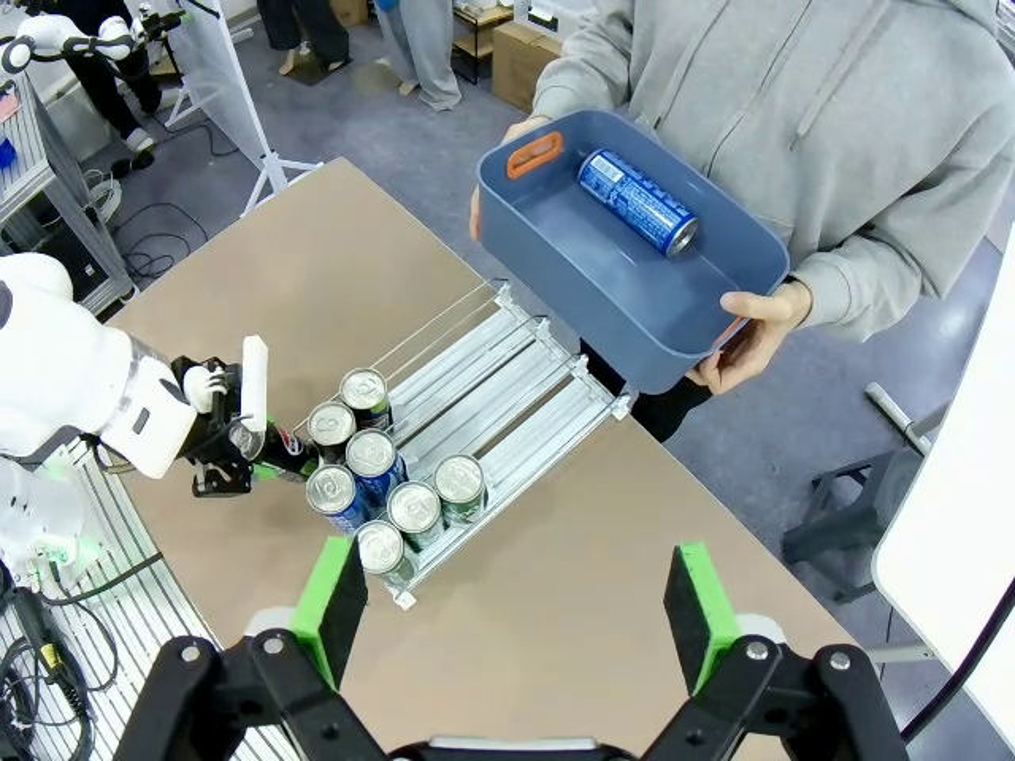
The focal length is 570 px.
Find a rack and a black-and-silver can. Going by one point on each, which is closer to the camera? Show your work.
Rack: pixel (484, 387), depth ~ 74.6 cm
Black-and-silver can: pixel (414, 503), depth ~ 54.7 cm
Comparison: 54.7 < 74.6
Closer: black-and-silver can
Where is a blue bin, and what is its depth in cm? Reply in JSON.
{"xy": [593, 292], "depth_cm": 48.7}
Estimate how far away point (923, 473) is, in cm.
72.7
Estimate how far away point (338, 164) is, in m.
0.923
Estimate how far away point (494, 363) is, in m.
0.761
